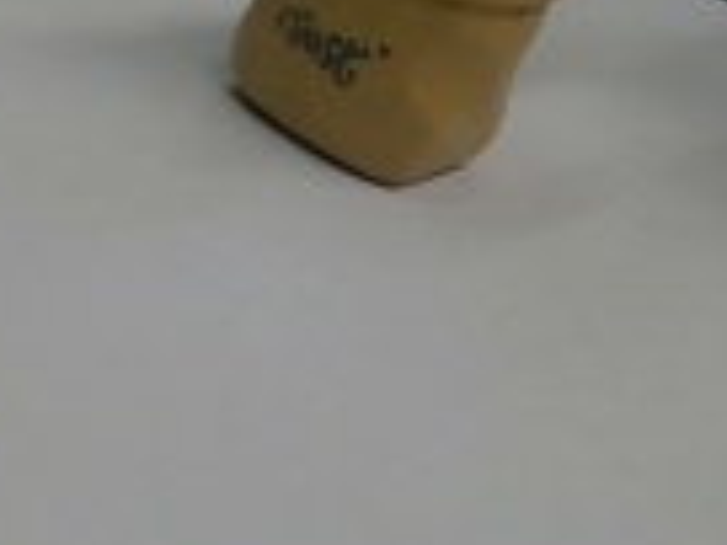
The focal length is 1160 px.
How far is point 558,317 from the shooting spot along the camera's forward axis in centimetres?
32.9

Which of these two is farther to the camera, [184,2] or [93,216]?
[184,2]

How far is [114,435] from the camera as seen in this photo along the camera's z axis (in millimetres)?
224

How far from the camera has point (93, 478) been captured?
0.211 metres

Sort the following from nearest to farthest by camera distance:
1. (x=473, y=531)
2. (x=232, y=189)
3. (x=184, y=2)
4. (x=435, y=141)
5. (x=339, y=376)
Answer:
(x=473, y=531) → (x=339, y=376) → (x=232, y=189) → (x=435, y=141) → (x=184, y=2)

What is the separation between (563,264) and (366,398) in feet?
0.369

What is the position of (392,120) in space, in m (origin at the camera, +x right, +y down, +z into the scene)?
(0.007, -0.043, 0.344)

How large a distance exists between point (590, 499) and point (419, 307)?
68 mm

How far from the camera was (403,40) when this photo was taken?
13.11 inches

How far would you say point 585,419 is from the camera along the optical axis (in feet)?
0.955

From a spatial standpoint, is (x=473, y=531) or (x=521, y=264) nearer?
(x=473, y=531)

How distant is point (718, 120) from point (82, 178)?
31.2 cm

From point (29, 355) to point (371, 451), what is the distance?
0.245 feet

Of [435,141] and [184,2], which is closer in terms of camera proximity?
[435,141]

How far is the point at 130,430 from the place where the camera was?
0.226 meters

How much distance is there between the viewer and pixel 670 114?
0.508 meters

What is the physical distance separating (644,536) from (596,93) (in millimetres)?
273

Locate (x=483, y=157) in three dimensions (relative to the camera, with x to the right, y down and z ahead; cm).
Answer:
(3.7, -3.8, 40.5)

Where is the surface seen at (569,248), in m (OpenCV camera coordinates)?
(0.059, -0.007, 0.368)

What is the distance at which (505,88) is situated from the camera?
1.195 ft

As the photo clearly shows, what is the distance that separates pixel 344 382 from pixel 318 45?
119 millimetres

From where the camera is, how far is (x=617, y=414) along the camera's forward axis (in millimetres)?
298

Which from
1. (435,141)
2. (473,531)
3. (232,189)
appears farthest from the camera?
(435,141)
